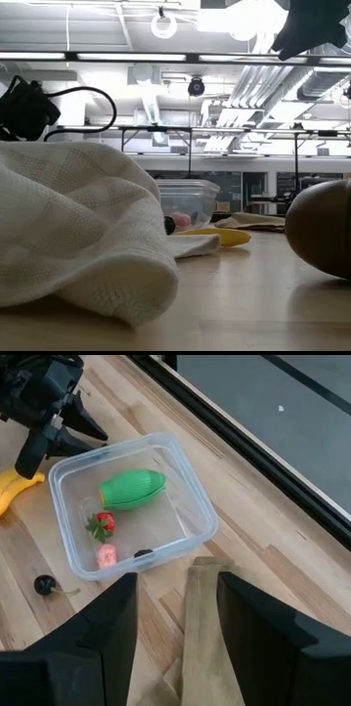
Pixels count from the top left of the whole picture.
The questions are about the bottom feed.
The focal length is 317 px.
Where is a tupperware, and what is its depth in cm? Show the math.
Position in the image: (130, 506)
Opposite edges: (60, 527), (201, 485)
Size in the image = sqrt((201 - 60)^2 + (527 - 485)^2) = 147 px
Actual size: about 17.7 cm
Distance from the camera = focal length * actual size / size in the image = 317 * 17.7 / 147 = 38.2 cm
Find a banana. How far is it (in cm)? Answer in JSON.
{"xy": [9, 493], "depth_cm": 44.3}
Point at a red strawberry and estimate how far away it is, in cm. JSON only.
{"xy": [103, 523], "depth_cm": 39.5}
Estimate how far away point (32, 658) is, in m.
0.035
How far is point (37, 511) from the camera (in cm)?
44.6
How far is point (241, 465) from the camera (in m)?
0.467
